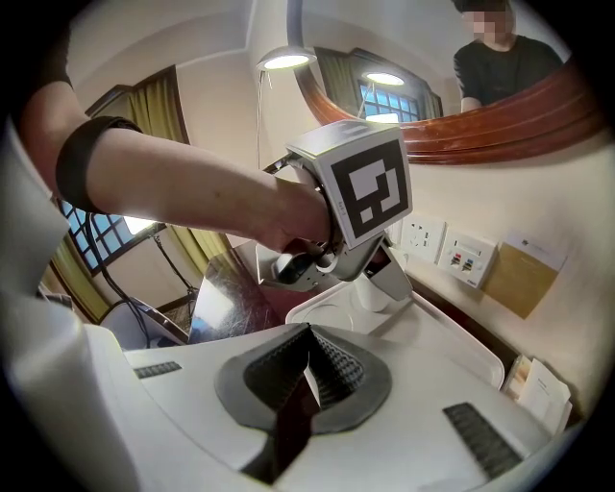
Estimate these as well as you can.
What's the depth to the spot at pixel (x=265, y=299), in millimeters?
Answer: 339
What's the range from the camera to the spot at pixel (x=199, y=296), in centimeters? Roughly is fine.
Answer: 40
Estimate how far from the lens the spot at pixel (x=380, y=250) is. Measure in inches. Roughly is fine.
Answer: 5
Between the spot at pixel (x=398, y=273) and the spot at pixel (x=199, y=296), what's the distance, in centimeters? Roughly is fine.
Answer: 55
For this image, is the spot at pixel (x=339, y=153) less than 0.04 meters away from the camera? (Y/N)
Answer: N
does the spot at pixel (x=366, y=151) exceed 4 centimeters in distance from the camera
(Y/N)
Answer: Y
